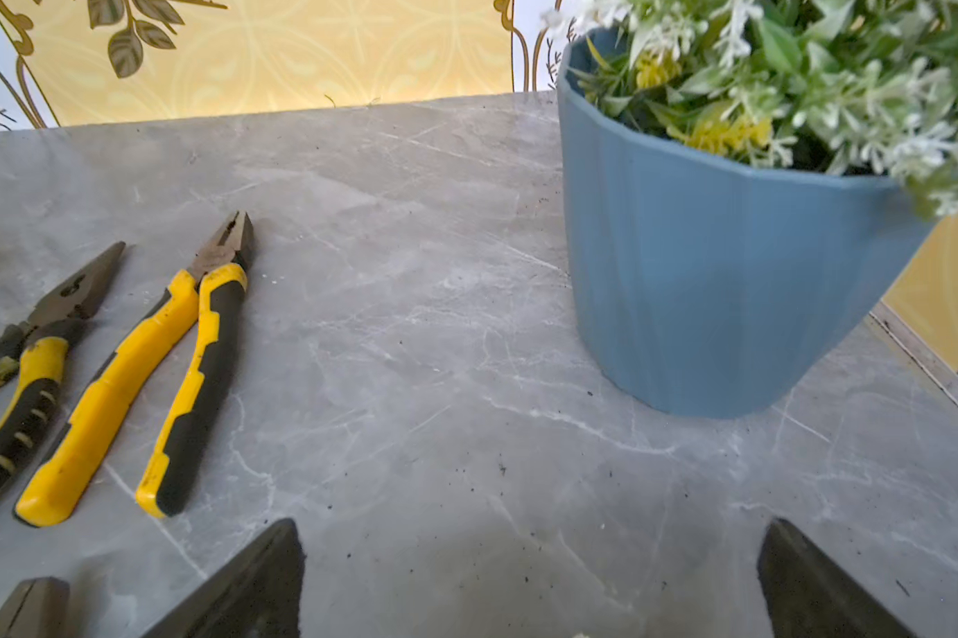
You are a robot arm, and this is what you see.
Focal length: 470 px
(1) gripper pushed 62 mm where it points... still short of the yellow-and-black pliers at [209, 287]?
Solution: Yes
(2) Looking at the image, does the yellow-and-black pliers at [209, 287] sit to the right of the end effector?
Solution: No
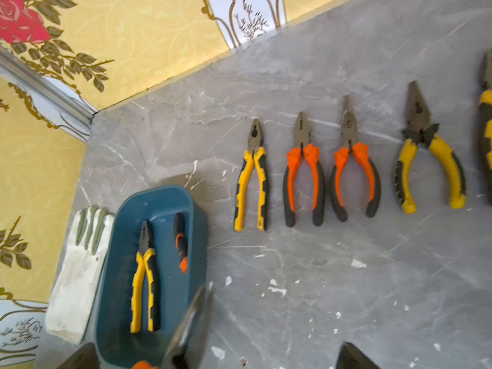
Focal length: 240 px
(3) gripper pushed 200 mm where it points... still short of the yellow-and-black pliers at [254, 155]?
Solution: Yes
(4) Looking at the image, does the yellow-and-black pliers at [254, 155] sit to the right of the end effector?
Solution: Yes
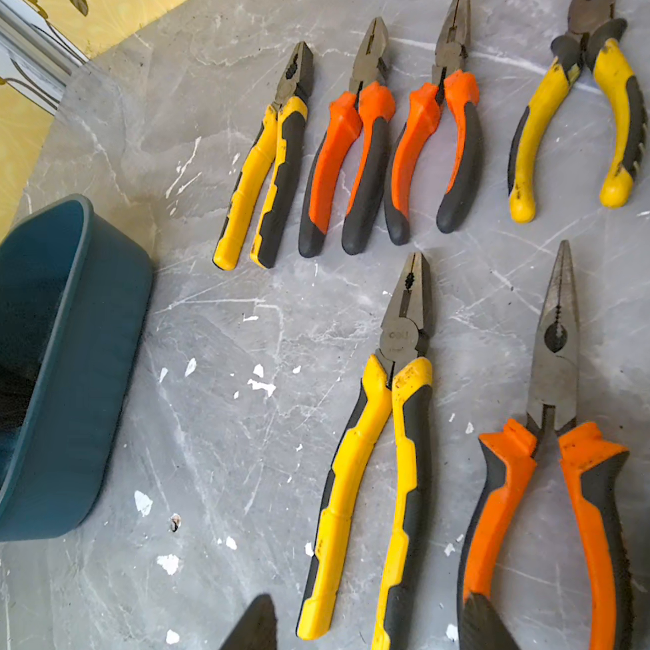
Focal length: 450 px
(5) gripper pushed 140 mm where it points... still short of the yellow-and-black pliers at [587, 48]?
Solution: Yes
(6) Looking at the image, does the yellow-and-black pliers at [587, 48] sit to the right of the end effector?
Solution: Yes
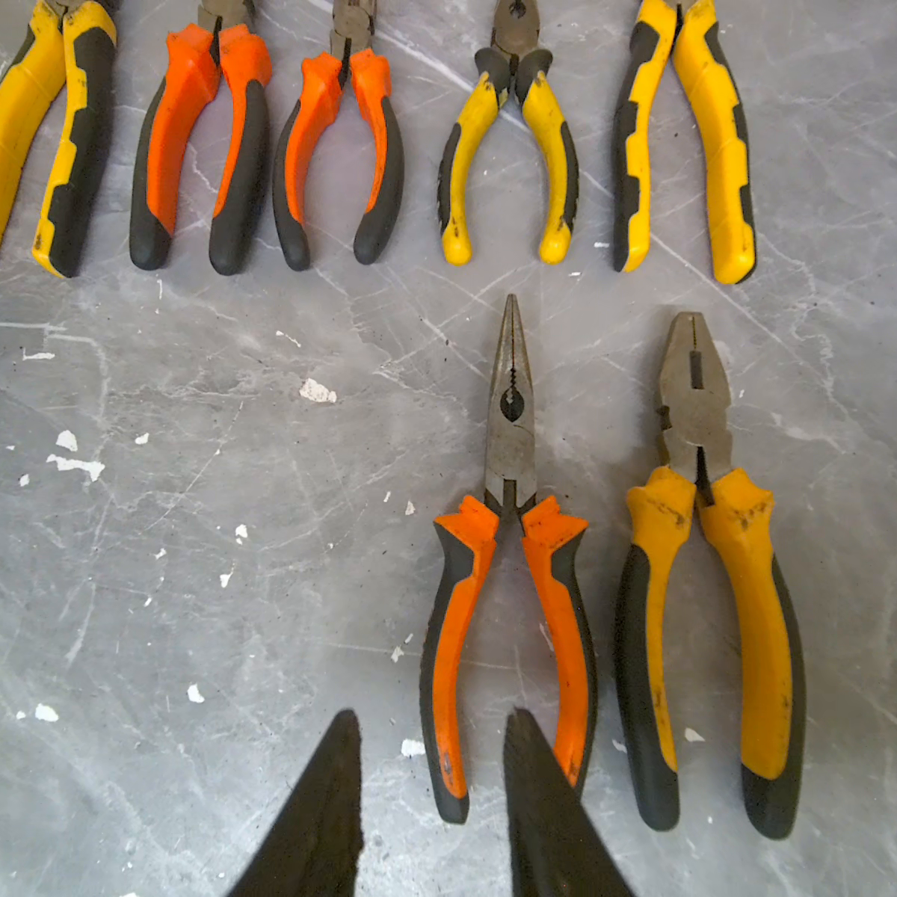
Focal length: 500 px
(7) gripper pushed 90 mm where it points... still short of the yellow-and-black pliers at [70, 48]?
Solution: Yes
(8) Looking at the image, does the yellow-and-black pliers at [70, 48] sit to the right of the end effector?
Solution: No
